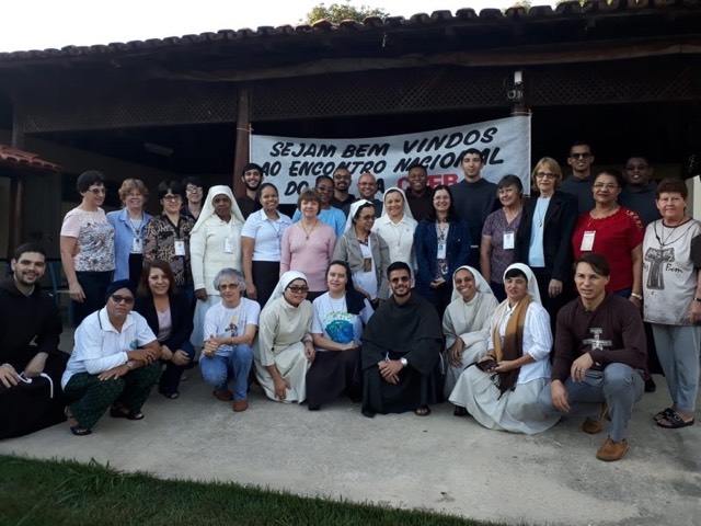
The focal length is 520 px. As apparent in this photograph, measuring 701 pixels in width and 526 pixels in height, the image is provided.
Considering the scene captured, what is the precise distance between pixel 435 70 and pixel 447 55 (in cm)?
25

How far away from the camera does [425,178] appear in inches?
208

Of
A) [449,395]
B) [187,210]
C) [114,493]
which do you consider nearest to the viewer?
[114,493]

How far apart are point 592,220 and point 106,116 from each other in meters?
5.84

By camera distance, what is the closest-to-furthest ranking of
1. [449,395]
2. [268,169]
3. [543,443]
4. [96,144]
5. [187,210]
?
[543,443], [449,395], [187,210], [268,169], [96,144]

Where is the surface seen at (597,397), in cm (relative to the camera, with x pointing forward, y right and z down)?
(339, 160, 87)

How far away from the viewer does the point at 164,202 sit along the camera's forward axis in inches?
184

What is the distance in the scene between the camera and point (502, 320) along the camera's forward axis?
388 centimetres

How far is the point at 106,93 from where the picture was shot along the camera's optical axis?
21.7 feet

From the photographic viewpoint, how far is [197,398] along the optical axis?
4367 millimetres

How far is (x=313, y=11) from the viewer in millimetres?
21109

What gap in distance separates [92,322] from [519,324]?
3032mm

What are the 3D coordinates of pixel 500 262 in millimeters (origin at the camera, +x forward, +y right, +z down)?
(4441, 1267, -5)

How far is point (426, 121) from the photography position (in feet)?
24.3

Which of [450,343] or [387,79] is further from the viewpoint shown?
[387,79]

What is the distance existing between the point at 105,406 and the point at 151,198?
27.5 ft

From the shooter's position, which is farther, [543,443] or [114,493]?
[543,443]

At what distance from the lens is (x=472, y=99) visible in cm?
564

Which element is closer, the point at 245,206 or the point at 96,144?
the point at 245,206

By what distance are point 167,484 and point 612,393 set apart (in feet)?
8.72

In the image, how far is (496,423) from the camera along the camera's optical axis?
144 inches

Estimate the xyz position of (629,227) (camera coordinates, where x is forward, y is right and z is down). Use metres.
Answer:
(3.89, 2.07, -0.26)

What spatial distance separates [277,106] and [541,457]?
15.4 feet
